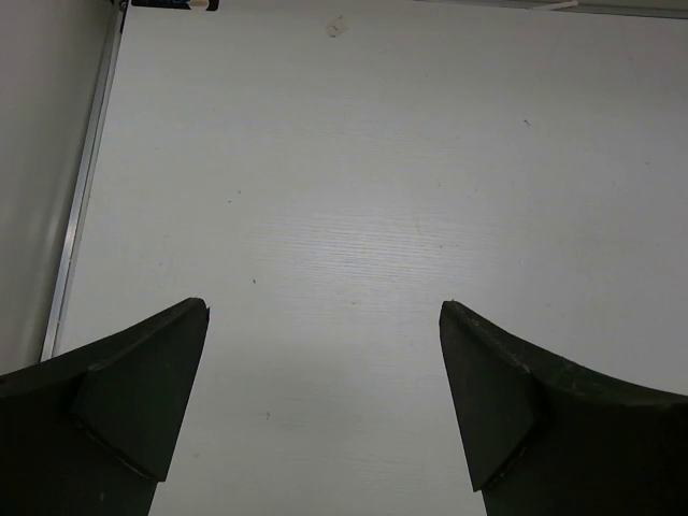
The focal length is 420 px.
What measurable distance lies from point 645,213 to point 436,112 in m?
0.27

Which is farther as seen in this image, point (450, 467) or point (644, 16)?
point (644, 16)

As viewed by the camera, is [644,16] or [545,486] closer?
[545,486]

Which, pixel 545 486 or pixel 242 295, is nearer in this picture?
pixel 545 486

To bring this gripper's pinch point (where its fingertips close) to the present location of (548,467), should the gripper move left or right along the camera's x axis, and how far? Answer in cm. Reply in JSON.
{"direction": "right", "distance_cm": 4.2}

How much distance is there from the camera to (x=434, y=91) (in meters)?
0.51

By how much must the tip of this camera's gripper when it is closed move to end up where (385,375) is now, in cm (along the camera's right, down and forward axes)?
(5.6, 10.0, 28.6)

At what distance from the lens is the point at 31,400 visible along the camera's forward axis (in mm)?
67

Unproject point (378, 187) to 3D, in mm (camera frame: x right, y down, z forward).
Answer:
(49, -85, 483)

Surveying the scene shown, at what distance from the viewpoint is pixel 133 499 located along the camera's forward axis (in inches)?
3.95

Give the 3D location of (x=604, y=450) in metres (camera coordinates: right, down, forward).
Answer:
(0.037, 0.026, 0.057)

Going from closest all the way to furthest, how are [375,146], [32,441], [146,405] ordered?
[32,441] < [146,405] < [375,146]

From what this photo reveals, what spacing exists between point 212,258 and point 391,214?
0.20 m

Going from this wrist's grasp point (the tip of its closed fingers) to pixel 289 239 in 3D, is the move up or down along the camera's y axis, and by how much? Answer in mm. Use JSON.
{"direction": "up", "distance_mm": 42}

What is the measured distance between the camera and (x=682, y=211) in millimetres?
487

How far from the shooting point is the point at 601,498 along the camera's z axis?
0.06 m

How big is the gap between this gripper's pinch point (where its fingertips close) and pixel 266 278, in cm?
31.5

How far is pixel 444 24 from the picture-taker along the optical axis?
0.54 m

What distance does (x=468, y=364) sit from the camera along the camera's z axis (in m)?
0.12

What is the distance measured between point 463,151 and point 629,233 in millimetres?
211

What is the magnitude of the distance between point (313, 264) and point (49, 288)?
30.0cm

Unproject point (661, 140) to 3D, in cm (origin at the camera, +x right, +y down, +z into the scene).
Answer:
(39.6, -14.8, 50.7)

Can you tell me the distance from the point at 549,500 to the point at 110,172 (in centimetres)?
52.4

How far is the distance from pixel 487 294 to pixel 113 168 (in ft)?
1.46

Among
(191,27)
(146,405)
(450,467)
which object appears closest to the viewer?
(146,405)

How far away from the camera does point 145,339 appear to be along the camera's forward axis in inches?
4.16

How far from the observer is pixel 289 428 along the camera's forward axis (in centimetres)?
42.2
